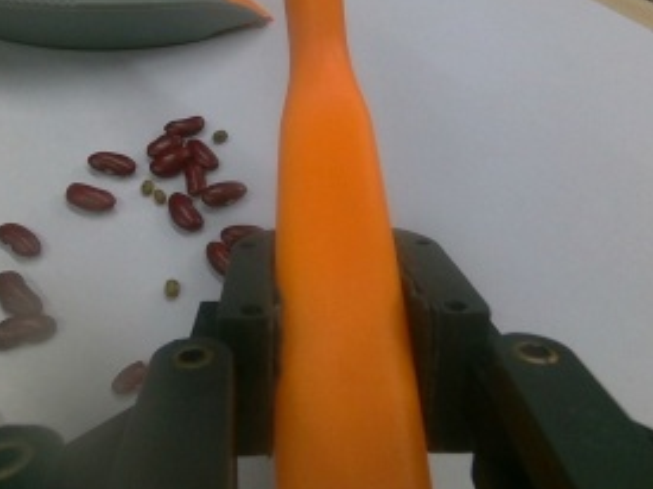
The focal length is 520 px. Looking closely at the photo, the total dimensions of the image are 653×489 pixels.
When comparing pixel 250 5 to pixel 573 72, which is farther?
pixel 573 72

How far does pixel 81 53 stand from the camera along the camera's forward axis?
0.21m

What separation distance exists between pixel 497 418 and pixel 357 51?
0.22m

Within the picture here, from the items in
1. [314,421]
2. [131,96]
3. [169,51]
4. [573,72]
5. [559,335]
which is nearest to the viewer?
[314,421]

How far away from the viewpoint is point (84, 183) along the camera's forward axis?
0.17 metres

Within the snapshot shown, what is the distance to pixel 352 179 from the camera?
8.5 centimetres

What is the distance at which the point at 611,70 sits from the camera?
28.8cm

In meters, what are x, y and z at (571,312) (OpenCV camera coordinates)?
(0.083, 0.023, 0.183)

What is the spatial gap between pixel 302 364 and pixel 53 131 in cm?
15.6

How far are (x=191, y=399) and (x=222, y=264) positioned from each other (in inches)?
4.03

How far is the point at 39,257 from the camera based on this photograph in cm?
15.2

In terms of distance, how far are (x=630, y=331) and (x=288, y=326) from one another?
0.15 metres

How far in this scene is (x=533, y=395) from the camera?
62 mm

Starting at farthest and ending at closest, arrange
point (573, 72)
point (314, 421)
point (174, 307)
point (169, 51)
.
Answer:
point (573, 72)
point (169, 51)
point (174, 307)
point (314, 421)

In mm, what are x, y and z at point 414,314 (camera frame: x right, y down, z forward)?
(13, 11, 81)

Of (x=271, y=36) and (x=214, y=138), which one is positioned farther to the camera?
(x=271, y=36)

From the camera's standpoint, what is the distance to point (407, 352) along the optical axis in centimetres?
8.0

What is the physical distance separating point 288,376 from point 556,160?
0.20 meters

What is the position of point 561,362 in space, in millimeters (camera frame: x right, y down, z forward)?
(30, 15, 69)

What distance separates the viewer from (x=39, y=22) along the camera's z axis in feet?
0.63

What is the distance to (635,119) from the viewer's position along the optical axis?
0.26 metres

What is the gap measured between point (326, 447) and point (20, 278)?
0.382 ft

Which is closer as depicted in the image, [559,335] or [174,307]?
[174,307]
